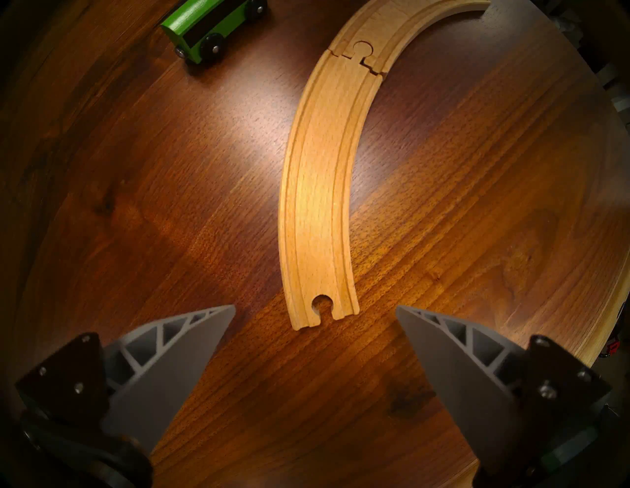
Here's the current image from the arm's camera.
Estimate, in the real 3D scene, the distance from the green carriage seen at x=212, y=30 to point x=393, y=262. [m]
0.184m
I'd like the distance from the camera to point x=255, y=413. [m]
0.148m
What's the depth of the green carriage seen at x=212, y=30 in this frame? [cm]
12.4cm
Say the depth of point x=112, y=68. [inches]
5.7in
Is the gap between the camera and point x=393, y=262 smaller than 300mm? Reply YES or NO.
YES
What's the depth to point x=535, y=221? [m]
0.144m
